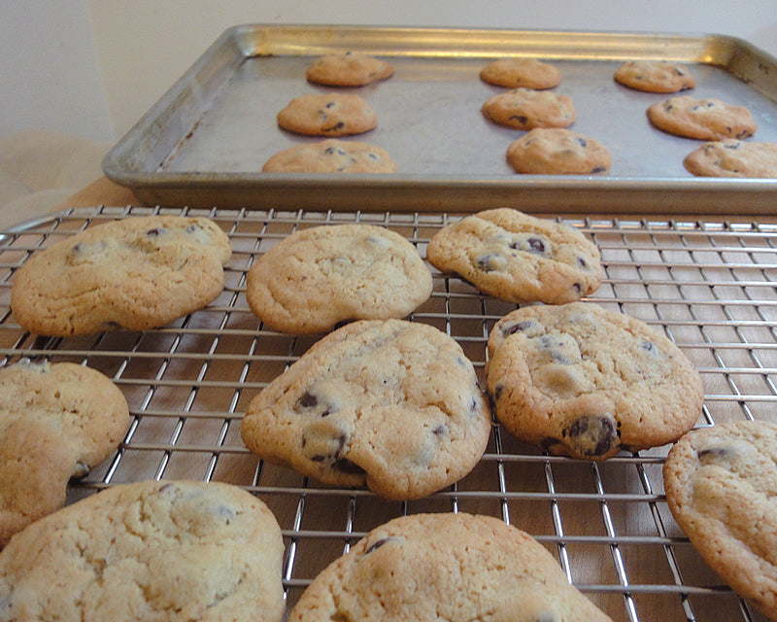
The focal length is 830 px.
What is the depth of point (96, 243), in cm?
32.9
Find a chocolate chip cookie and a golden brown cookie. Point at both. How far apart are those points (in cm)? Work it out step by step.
Chocolate chip cookie: pixel (375, 411), depth ≈ 26.4 cm
Golden brown cookie: pixel (590, 380), depth ≈ 27.6 cm
Offset in the image plane ≈ 7.2 cm
Depth offset = 27.6 - 26.4 = 1.2 cm
Straight-line distance = √(offset in the image plane² + depth offset²) = √(7.2² + 1.2²) = 7.3 cm
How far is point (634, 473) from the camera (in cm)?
26.8
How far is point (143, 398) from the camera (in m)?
0.292
